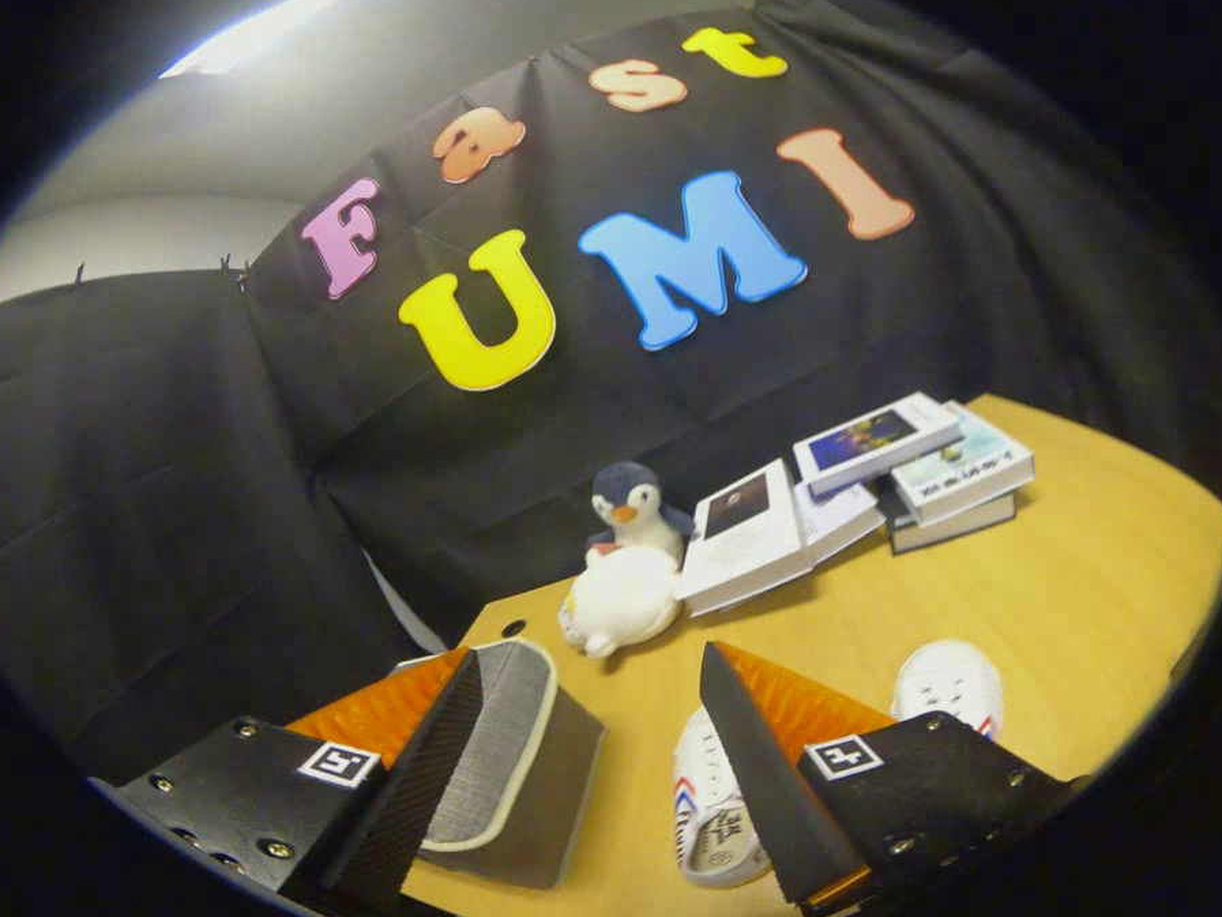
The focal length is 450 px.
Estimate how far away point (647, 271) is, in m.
0.759
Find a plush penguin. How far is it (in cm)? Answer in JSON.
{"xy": [653, 526], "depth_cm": 65.7}
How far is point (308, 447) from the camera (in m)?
1.036
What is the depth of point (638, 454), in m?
0.888
